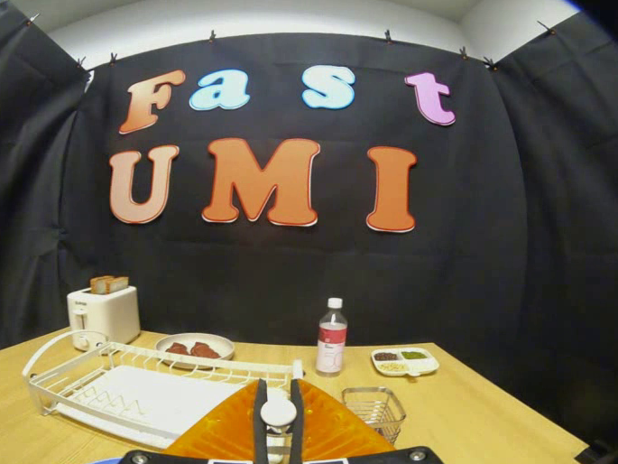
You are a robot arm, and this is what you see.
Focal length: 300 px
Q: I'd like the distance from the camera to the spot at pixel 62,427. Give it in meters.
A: 0.207 m
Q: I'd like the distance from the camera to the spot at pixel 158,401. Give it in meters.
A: 0.368 m
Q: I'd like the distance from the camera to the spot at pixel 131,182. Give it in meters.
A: 0.879 m
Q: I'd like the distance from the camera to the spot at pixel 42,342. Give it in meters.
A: 0.478 m
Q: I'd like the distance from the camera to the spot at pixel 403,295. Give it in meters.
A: 0.861 m
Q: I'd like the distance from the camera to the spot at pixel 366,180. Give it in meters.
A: 0.888 m
